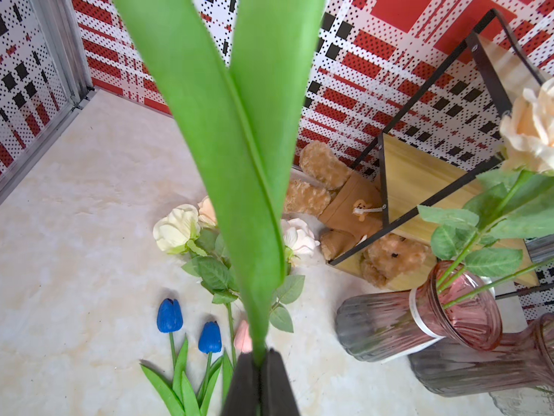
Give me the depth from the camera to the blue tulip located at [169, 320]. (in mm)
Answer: 366
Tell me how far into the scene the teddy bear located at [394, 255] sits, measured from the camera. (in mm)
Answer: 468
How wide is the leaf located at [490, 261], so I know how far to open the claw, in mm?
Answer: 30
